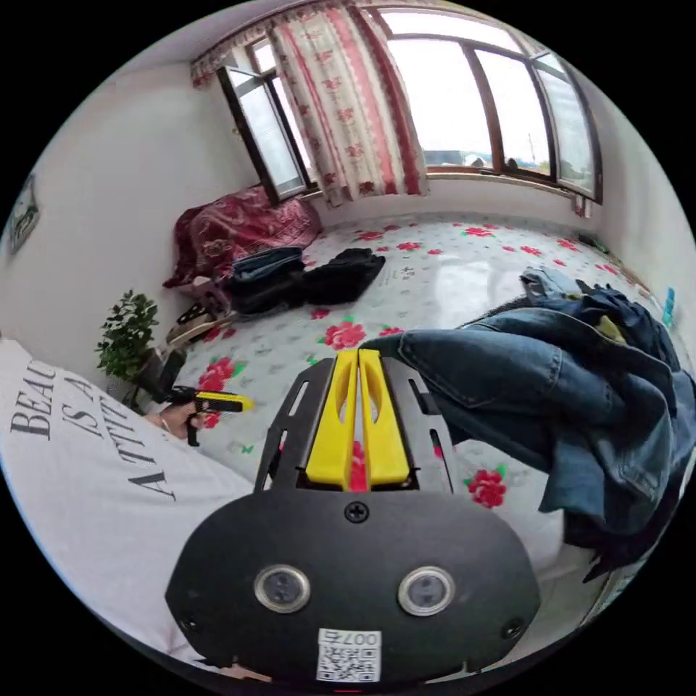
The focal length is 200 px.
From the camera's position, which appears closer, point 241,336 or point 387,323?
point 387,323

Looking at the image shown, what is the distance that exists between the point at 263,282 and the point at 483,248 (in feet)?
3.957

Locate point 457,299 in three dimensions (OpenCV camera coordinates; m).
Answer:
(0.410, -0.215, 0.691)

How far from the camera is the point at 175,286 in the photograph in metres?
1.105

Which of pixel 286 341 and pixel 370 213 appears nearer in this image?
pixel 286 341

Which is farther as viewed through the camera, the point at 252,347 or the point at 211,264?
the point at 211,264

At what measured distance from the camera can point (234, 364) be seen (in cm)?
76.3

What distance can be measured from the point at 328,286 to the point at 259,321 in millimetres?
384

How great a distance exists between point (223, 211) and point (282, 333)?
3.577 ft

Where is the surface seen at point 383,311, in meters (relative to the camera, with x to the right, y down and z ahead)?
(0.125, -0.167, 0.743)

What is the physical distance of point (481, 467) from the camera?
0.332 meters

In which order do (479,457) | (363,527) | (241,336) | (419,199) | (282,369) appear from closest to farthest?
1. (363,527)
2. (479,457)
3. (282,369)
4. (241,336)
5. (419,199)

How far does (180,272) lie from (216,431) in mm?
1275

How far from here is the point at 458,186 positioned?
3.883ft

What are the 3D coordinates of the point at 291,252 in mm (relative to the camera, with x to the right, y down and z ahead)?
(-276, -484, 861)

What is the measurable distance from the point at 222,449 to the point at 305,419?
2.072 feet

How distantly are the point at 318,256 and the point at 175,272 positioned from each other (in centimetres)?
106.6

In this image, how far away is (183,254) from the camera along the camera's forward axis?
109.8cm

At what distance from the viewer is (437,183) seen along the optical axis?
1.217 m

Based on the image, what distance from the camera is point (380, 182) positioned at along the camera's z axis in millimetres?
1288

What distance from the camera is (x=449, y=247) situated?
0.991m

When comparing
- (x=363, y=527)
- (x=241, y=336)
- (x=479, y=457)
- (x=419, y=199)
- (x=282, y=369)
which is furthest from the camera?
(x=419, y=199)

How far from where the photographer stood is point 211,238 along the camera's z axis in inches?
39.54
